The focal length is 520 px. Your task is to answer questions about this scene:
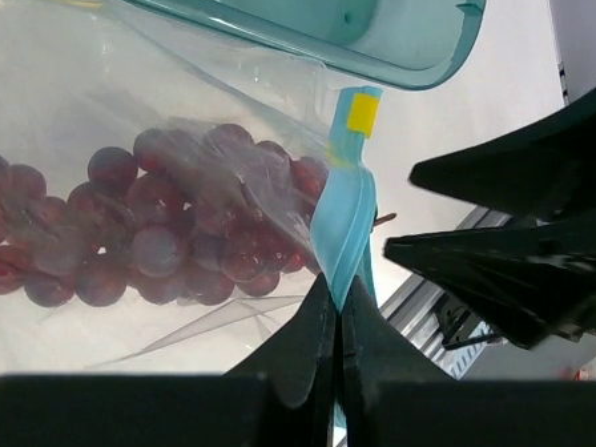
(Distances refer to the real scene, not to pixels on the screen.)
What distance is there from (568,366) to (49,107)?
79.9cm

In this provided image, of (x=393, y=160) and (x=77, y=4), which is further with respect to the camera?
(x=393, y=160)

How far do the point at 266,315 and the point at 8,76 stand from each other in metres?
0.227

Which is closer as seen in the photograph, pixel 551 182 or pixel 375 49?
pixel 551 182

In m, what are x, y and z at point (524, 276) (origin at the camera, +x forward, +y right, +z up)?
(0.212, 0.096, -0.022)

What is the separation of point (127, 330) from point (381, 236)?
0.774 feet

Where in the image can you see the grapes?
(139,242)

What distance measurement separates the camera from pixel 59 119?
11.94 inches

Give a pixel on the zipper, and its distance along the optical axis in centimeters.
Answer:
[347,224], 12.2 centimeters

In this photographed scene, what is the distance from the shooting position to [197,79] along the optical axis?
34.5cm

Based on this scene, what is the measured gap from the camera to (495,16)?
1.730ft

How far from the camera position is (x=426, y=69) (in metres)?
0.356

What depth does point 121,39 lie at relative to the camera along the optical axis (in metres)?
0.311

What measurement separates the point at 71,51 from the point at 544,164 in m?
0.261

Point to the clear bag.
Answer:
(35, 64)

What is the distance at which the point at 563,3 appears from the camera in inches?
24.36

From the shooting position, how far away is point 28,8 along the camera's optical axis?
0.283 meters

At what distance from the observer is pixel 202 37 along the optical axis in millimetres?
332

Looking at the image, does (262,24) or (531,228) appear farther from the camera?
(262,24)

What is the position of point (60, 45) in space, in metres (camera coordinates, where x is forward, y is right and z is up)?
(0.297, -0.131, 0.098)
